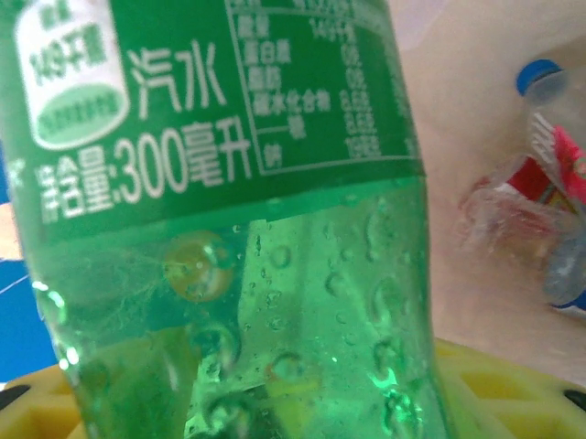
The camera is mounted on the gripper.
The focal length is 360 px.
how far away is pixel <464, 115> from the camera in this shot
[a] 30.3 cm
[b] 8.9 cm
[c] 13.4 cm
[d] 20.1 cm
Answer: a
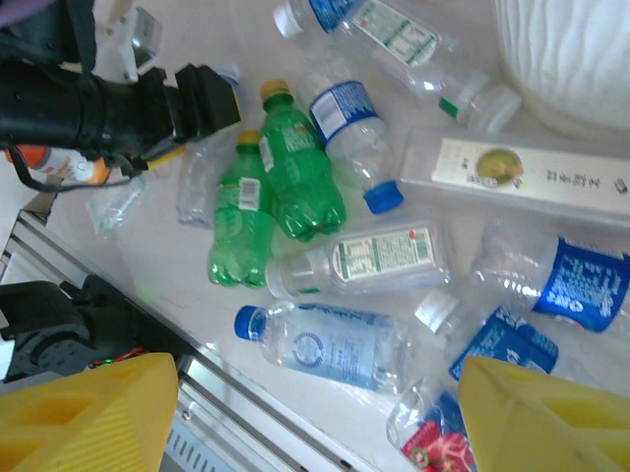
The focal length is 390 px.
how far away is pixel <469, 91> from the camera in this shot
[a] 18.0 cm
[b] 29.4 cm
[c] 11.0 cm
Answer: b
